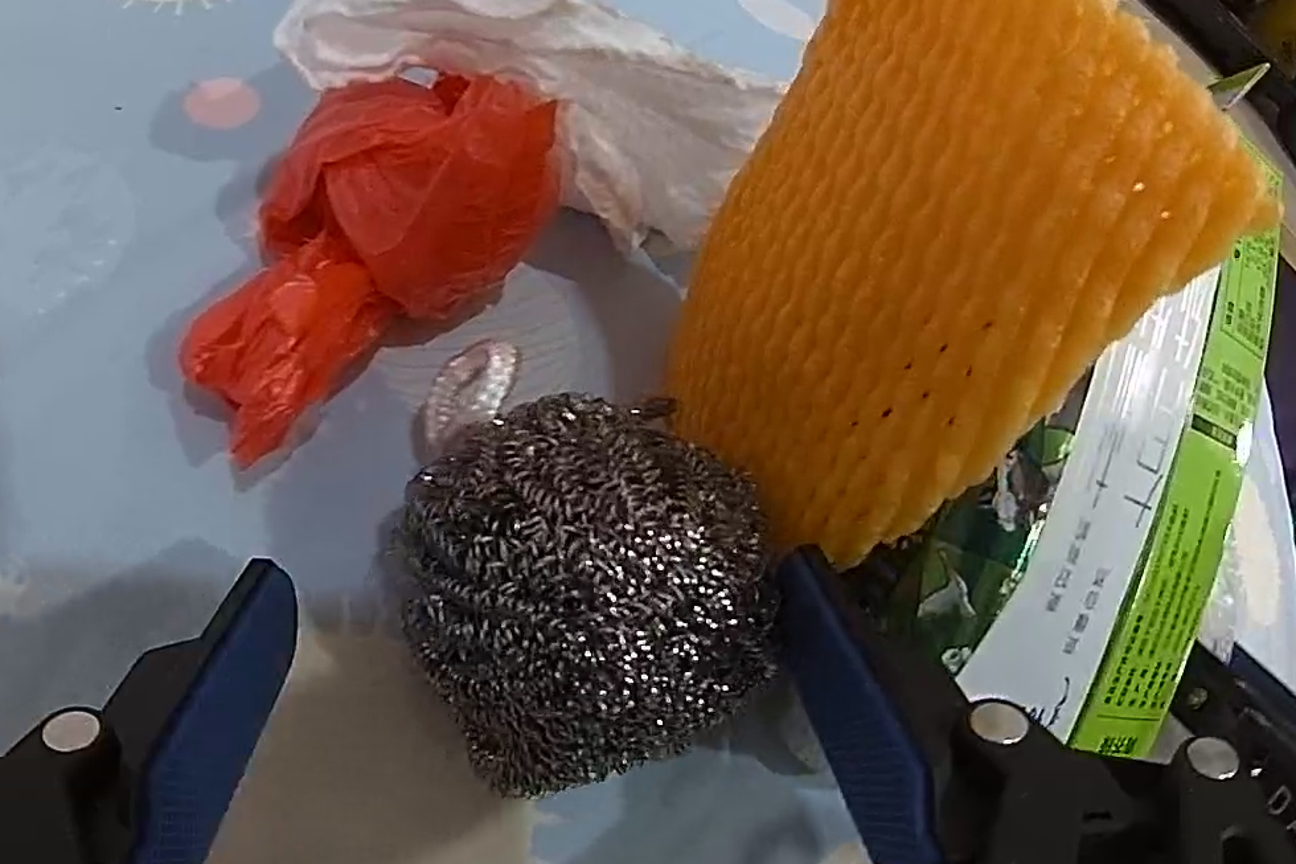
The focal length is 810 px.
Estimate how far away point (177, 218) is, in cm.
16.6
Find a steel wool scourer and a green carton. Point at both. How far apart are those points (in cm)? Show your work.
Steel wool scourer: at (593, 598), depth: about 9.7 cm
Green carton: at (1173, 520), depth: about 11.1 cm
Offset across the image: about 11.0 cm
Depth offset = 11.1 - 9.7 = 1.4 cm
Distance = sqrt(offset across the image^2 + depth offset^2) = sqrt(11.0^2 + 1.4^2) = 11.1 cm
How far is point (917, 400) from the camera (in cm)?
9.2
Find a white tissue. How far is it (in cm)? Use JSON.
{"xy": [593, 69], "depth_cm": 14.7}
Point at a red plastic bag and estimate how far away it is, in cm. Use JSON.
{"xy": [392, 241], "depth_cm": 13.9}
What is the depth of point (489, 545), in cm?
10.2
